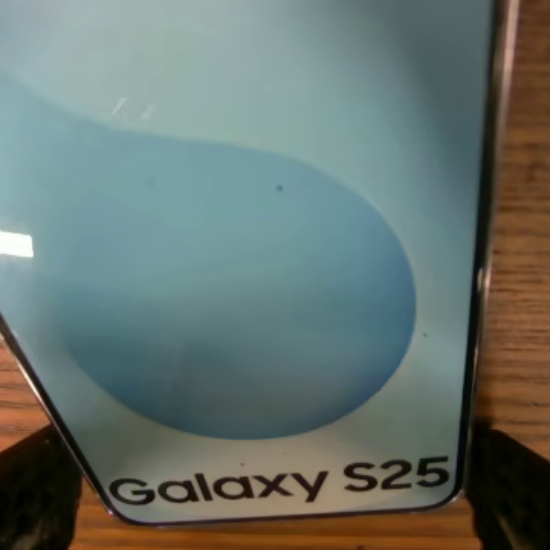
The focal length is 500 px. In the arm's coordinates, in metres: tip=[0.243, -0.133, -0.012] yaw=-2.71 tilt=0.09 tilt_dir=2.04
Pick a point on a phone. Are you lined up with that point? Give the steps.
Phone: pixel (199, 170)
Going straight down, the gripper lands at: (278, 451)
Gap right in the picture ≈ -0.009 m
Gap up in the picture ≈ 0.059 m
Picture right, in the arm's axes = (cos(yaw), sin(yaw)) = (cos(-2.71), sin(-2.71)) = (-0.908, -0.418)
Picture up, in the arm's axes = (-sin(yaw), cos(yaw)) = (0.418, -0.908)
Move = gap right * picture right + gap up * picture up = -0.009 * (-0.908, -0.418) + 0.059 * (0.418, -0.908) = (0.033, -0.050) m
New position = tip + move = (0.243, -0.133) + (0.033, -0.050) = (0.276, -0.183) m
Distance to move = sqrt(0.033^2 + (-0.050)^2) = 0.060 m
Lined up (within 0.02 m)? 0.060 >= 0.02, so no
